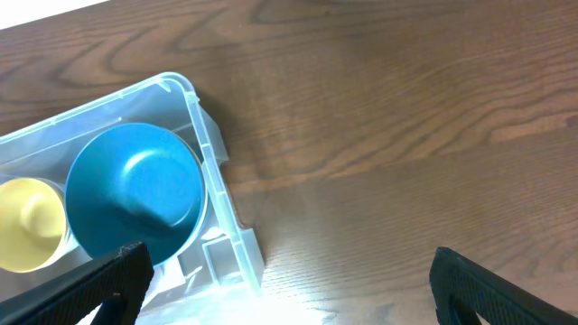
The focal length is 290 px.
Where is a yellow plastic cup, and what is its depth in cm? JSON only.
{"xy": [34, 231], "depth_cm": 39.4}
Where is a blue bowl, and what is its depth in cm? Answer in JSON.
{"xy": [135, 190], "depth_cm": 39.6}
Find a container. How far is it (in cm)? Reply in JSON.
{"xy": [218, 276], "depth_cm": 41.1}
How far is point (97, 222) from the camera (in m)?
0.354
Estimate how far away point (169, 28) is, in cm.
45.1
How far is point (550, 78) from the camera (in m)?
0.391
